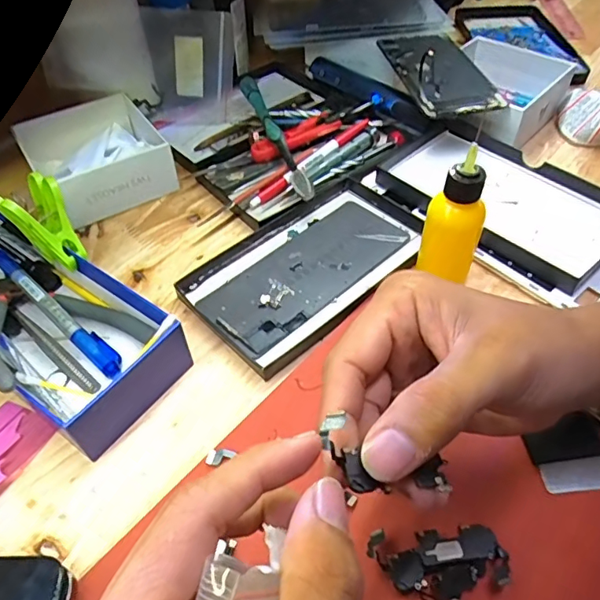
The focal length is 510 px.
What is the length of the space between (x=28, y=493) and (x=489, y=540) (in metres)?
0.238

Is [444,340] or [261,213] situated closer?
[444,340]

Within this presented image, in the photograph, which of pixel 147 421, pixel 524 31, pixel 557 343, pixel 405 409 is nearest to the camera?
pixel 405 409

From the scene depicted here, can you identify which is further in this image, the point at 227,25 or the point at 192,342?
the point at 227,25

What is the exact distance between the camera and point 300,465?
15.8 cm

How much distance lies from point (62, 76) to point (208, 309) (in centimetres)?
24.9

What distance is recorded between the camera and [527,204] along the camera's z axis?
45.0 centimetres

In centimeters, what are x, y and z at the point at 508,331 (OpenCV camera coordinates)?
(7.8, 1.2, 19.1)

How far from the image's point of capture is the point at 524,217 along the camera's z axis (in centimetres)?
46.3

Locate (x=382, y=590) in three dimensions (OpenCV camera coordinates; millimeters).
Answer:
(38, 133, 232)

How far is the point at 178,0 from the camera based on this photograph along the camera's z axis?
0.462 metres

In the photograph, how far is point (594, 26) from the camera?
2.016 feet

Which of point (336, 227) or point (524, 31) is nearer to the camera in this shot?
point (336, 227)

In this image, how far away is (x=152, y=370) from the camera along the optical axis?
29.7 centimetres

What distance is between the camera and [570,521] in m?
0.250

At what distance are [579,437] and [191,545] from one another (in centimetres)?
23.3

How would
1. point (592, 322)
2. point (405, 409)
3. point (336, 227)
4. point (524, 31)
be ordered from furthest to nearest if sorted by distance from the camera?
point (524, 31) > point (336, 227) > point (592, 322) > point (405, 409)

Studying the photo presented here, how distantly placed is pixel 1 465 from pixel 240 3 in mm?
453

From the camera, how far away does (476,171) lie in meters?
0.292

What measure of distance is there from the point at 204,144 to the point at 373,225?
182 millimetres

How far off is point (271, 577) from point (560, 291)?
291 mm

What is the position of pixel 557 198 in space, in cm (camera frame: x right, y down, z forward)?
(21.3, -8.4, 42.3)

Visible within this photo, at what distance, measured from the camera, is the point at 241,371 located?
12.59 inches
